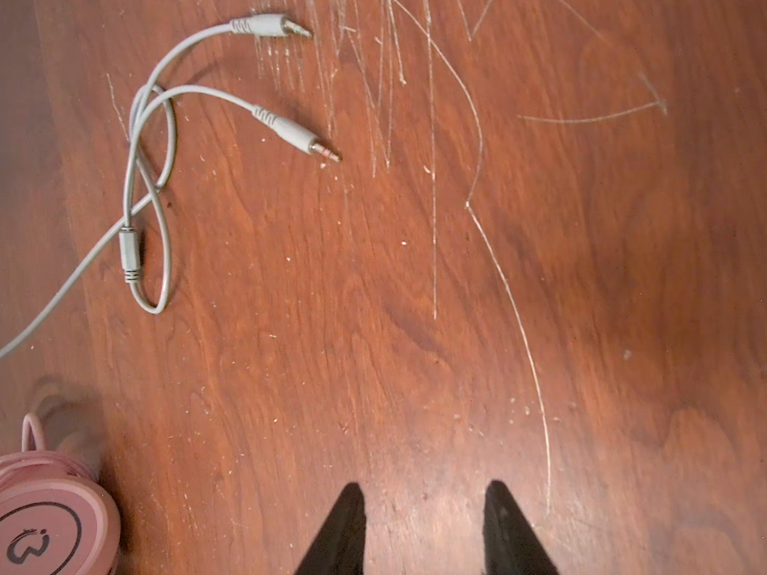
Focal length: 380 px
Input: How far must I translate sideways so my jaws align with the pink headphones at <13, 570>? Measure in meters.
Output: left 0.256 m
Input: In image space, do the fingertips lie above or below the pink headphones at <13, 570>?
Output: above
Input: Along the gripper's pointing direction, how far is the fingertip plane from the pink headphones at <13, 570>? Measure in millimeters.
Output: approx. 81 mm
